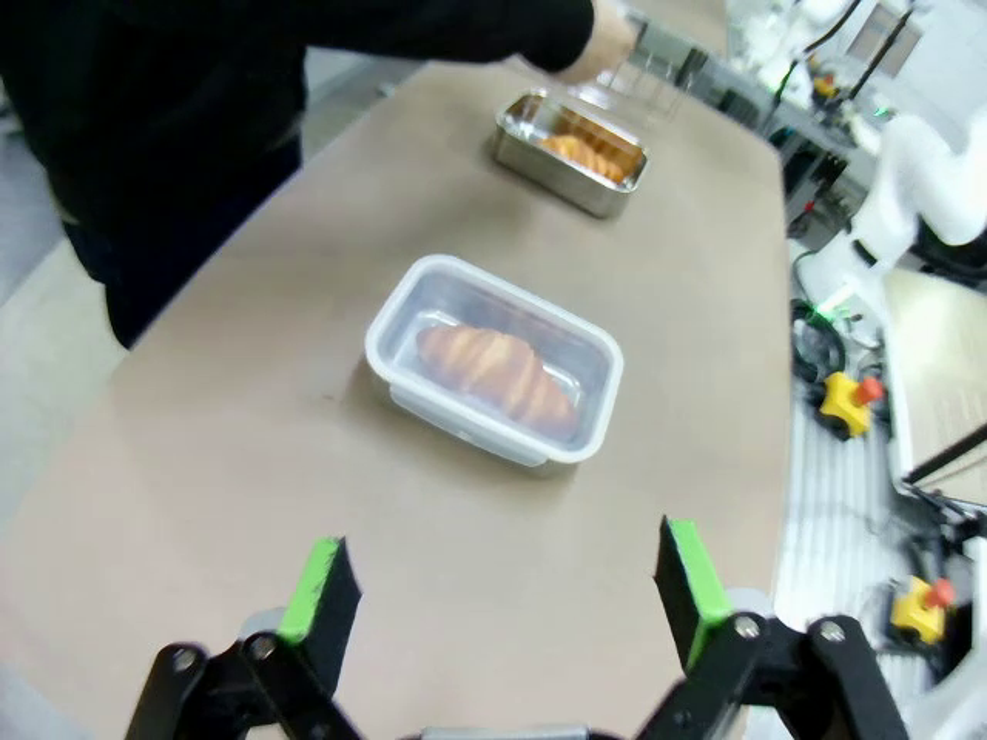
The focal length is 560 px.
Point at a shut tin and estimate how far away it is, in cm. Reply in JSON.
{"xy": [495, 356], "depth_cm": 44.7}
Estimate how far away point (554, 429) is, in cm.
45.2
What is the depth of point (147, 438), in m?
0.37
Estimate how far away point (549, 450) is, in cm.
40.3
